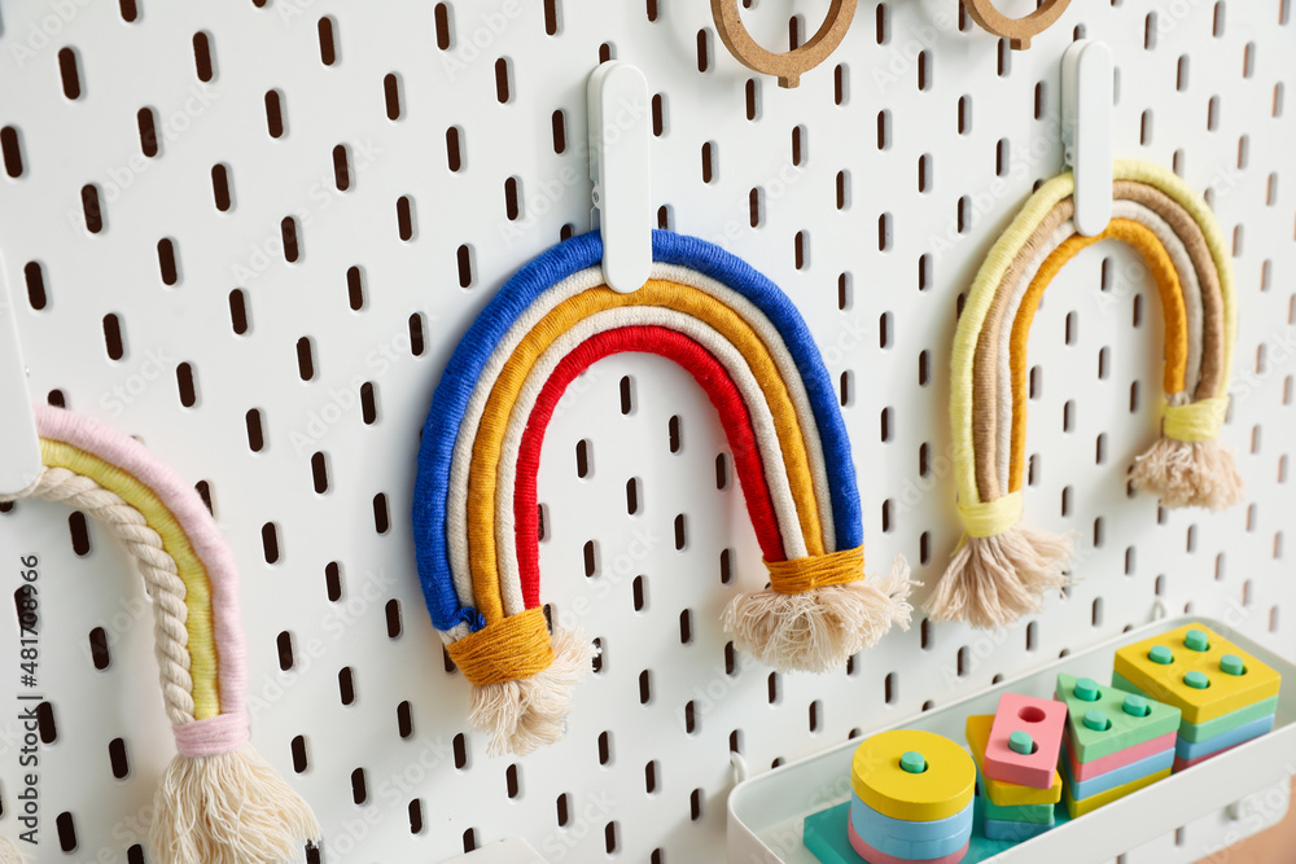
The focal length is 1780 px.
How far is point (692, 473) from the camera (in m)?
0.74
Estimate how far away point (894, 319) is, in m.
0.77
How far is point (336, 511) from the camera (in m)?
0.67
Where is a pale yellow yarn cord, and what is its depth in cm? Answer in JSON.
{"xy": [1005, 263], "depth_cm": 77.1}
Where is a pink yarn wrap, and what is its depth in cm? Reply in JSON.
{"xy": [206, 553], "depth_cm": 63.1}
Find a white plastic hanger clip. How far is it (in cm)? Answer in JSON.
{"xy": [622, 172], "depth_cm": 67.8}
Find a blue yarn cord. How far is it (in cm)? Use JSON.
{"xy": [513, 308], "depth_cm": 66.8}
